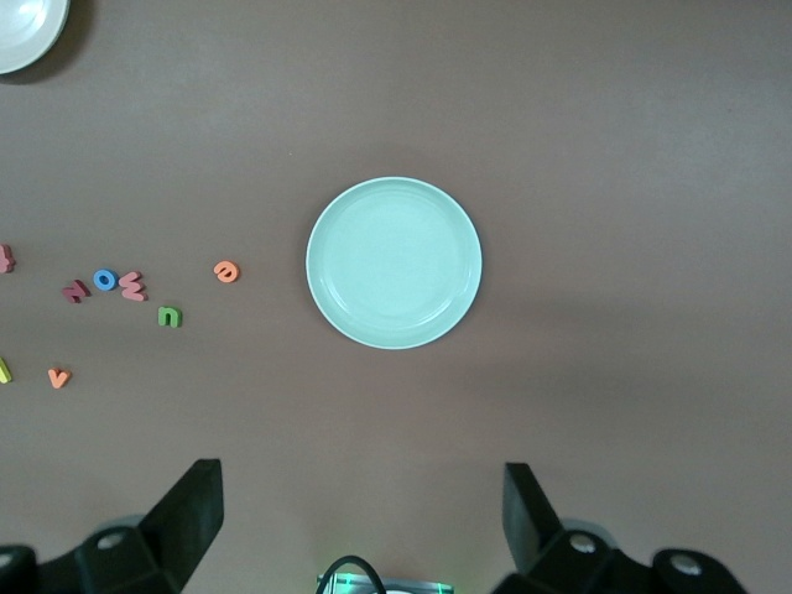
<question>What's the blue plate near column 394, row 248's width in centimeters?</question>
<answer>19.8 cm</answer>
